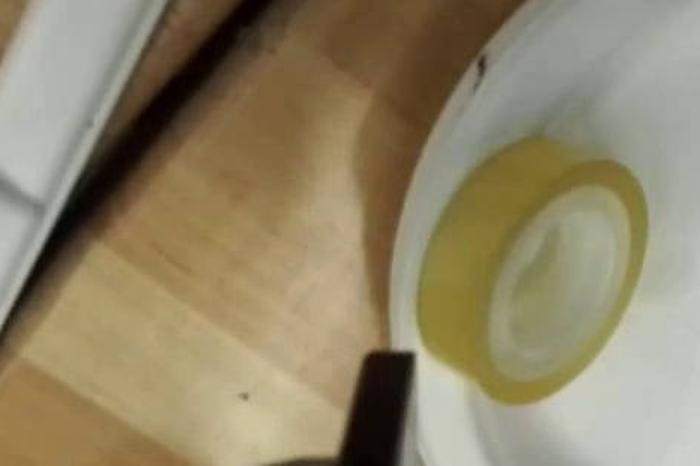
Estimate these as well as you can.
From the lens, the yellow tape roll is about 19.0 cm away.
